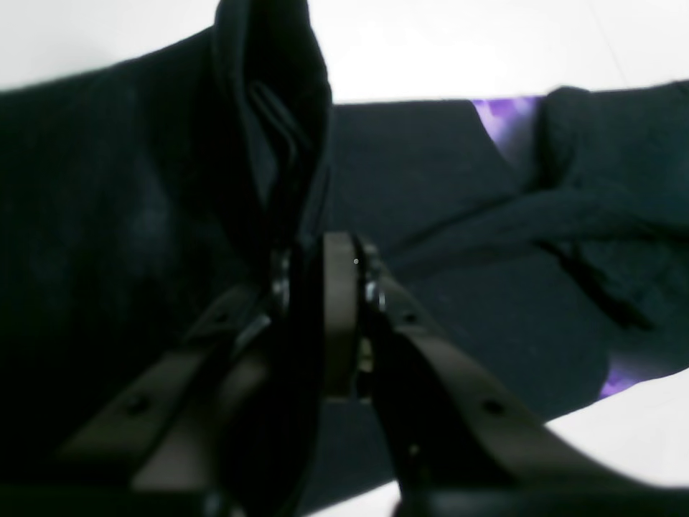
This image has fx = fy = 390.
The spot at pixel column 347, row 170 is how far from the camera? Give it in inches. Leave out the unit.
7.2
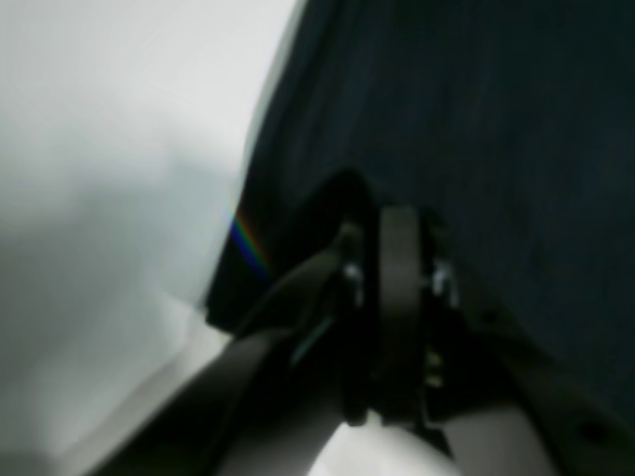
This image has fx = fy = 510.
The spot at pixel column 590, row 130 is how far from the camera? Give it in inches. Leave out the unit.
7.6
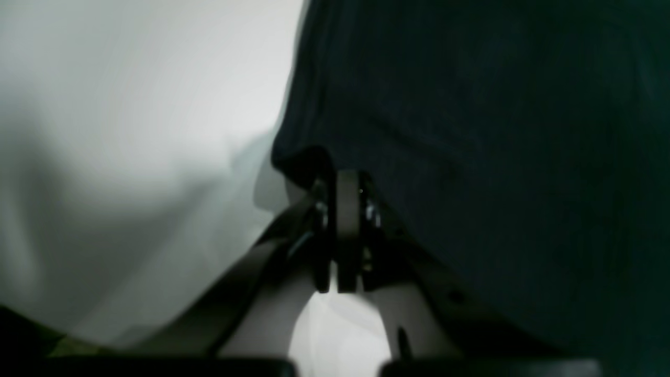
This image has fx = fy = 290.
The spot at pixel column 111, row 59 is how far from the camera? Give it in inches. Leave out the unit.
7.2
